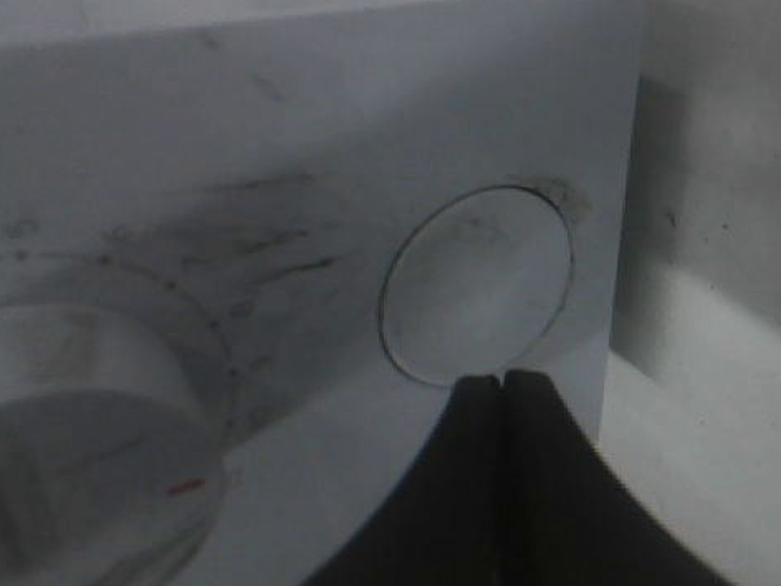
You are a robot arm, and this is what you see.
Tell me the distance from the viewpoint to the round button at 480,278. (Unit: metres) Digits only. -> 0.129
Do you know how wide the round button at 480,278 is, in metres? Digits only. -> 0.035
